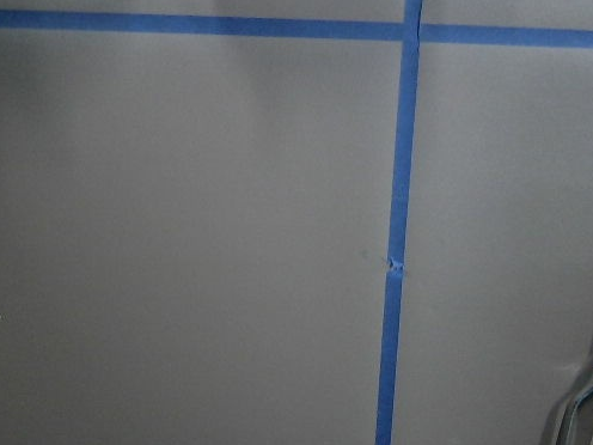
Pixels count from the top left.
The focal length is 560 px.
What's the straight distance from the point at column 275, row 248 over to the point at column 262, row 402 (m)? 0.098
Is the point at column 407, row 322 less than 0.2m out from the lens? no
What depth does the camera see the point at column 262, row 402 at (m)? 0.344
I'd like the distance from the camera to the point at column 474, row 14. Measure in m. 0.313
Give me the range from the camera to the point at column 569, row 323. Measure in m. 0.341
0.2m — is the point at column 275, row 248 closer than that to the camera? no
